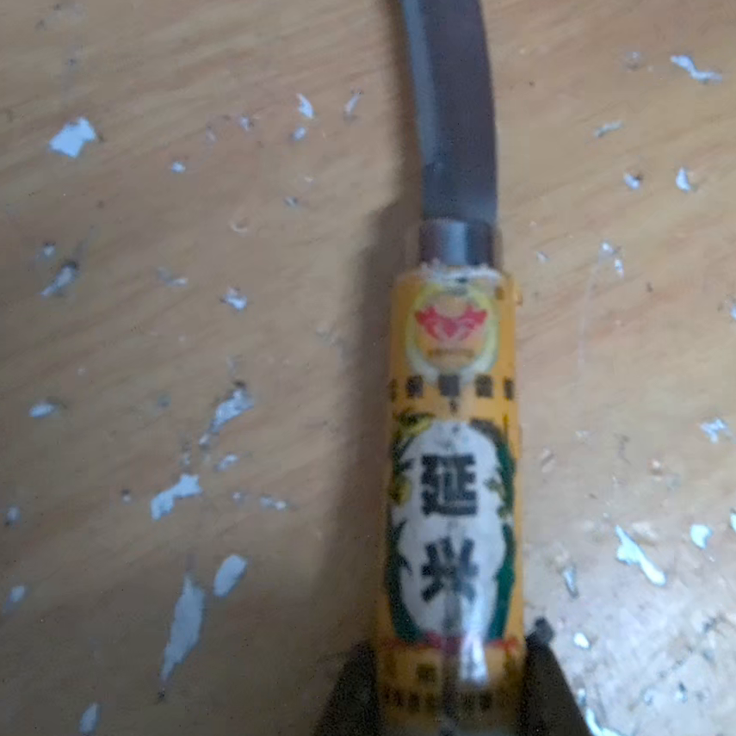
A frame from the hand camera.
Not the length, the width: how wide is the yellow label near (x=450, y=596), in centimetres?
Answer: 2.0 centimetres
